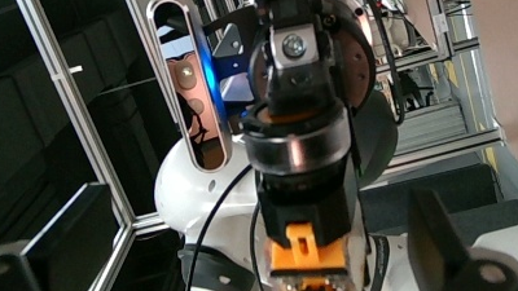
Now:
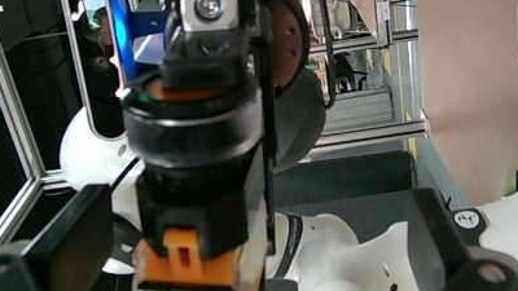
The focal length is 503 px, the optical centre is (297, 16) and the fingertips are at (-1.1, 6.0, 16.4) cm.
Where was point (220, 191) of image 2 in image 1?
[326, 190]
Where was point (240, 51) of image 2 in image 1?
[324, 79]
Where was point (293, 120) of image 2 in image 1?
[368, 138]
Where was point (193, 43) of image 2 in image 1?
[285, 77]
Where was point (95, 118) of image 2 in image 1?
[195, 152]
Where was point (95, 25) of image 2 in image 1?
[187, 73]
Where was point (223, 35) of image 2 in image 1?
[308, 68]
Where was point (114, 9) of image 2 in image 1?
[202, 58]
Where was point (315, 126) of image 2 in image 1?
[389, 142]
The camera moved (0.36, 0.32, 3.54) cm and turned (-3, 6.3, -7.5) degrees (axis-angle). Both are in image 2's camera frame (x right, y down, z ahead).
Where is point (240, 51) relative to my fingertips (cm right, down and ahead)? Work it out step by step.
Same point in image 1: (324, 79)
Lens distortion: small
Corrected for the turn = (324, 79) rotated by (3, -6.3, 7.5) degrees = (262, 52)
Shift in x = 262 - 240 = 22 px
Pixels from centre = 262 - 297 = -35 px
Depth = (focal length × move right - pixels from centre × move ahead) / shift = (503 × 0.36 - (-35) × 3.54) / 22 = (181.08 - (-123.9)) / 22 = 304.98 / 22 = 13.9 cm
Right of the camera = (x - centre x) × depth / focal length = (240 - 297) × 13.9 / 503 = -1.6 cm
Down from the camera = (y - centre y) × depth / focal length = (51 - 16) × 13.9 / 503 = 1.0 cm
Offset = (right, down, depth) - fingertips = (-1.6, 1.0, 13.9) - (-1.1, 6.0, 16.4) = (-0.5, -5.0, -2.5) cm
Between the fingers? no
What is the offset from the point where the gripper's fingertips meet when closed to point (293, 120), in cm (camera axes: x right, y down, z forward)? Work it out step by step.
Same point in image 1: (368, 138)
Lens distortion: small
Corrected for the turn = (368, 138) rotated by (3, -6.3, 7.5) degrees = (297, 114)
Shift in y = 114 - 120 = -6 px, too small to triangulate
Depth ≈ 40.1 cm
Right of the camera = (x - centre x) × depth / focal length = (293 - 297) × 40.1 / 503 = -0.3 cm
Down from the camera = (y - centre y) × depth / focal length = (120 - 16) × 40.1 / 503 = 8.3 cm
Offset = (right, down, depth) - fingertips = (-0.3, 8.3, 40.1) - (-1.1, 6.0, 16.4) = (0.8, 2.3, 23.7) cm
Between the fingers? no
